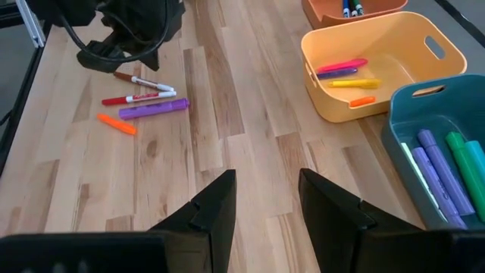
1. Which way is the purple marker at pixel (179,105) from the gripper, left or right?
left
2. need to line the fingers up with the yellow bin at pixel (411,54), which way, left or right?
right
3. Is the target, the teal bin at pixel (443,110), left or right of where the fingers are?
right
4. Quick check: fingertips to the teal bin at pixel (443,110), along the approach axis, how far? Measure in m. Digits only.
0.259
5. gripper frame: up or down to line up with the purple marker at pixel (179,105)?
down
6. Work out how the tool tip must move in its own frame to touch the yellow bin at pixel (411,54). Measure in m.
0.267 to the right, 0.041 up, 0.337 forward
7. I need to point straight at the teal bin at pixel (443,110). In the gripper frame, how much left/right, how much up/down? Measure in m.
0.284 to the right, 0.036 down
